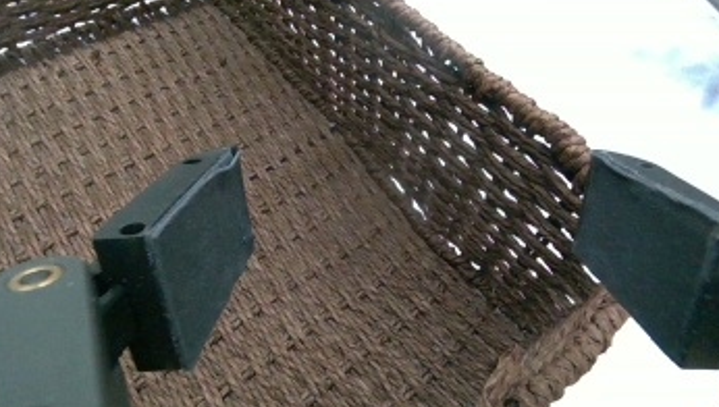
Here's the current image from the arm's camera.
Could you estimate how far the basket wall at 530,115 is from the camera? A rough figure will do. 16 centimetres
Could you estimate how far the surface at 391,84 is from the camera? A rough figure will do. 23 centimetres
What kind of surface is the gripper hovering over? A brown woven surface
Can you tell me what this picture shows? Two dark gripper jaws are open above the inside of an empty brown woven basket, with a bright white area beyond its edge.
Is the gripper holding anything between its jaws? No, nothing
